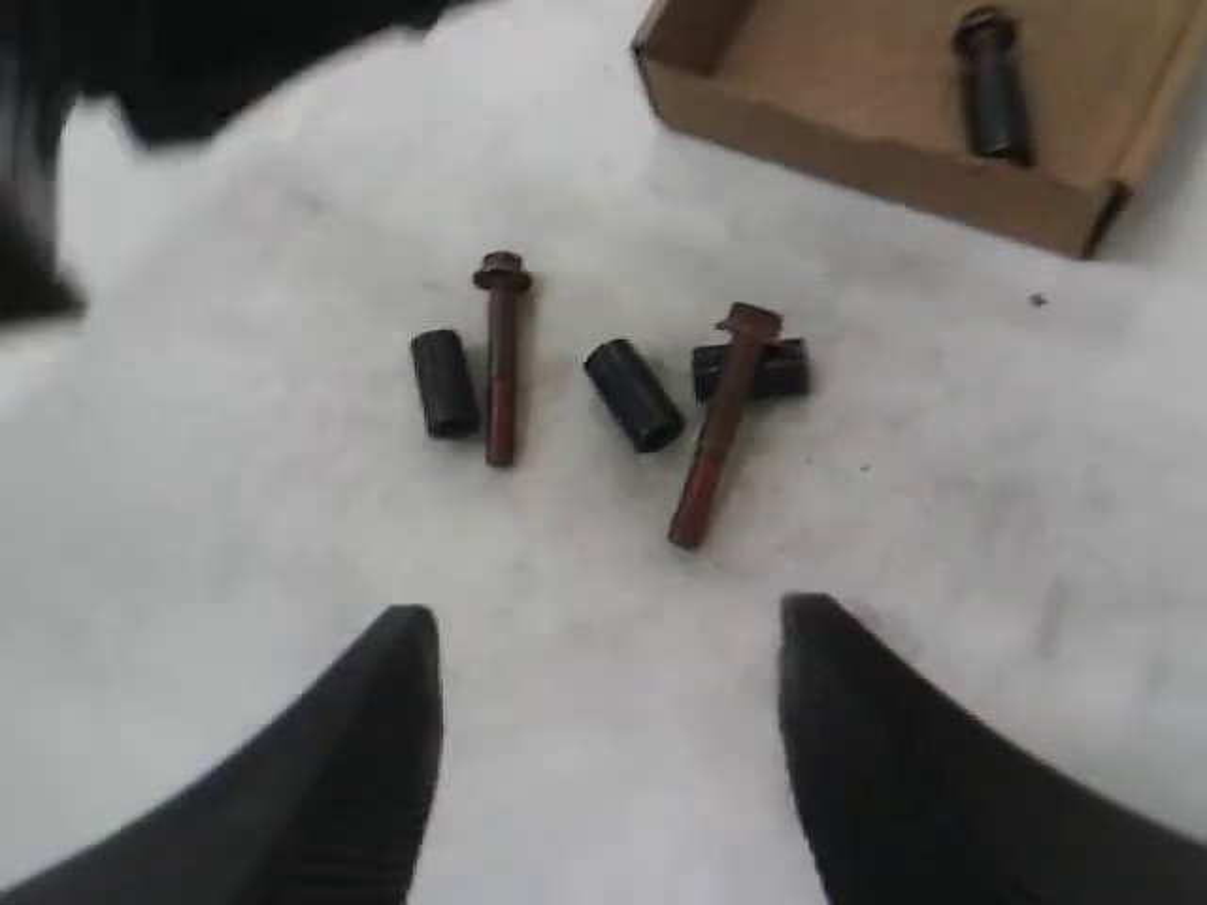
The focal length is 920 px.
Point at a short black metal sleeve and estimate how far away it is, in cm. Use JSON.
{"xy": [644, 410], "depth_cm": 27.6}
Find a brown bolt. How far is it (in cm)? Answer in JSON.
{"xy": [751, 325], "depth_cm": 26.4}
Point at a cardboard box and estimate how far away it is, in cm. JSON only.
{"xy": [840, 89], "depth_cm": 31.9}
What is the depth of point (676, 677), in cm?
26.0
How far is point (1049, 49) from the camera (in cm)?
30.6
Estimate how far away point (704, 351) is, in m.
0.28
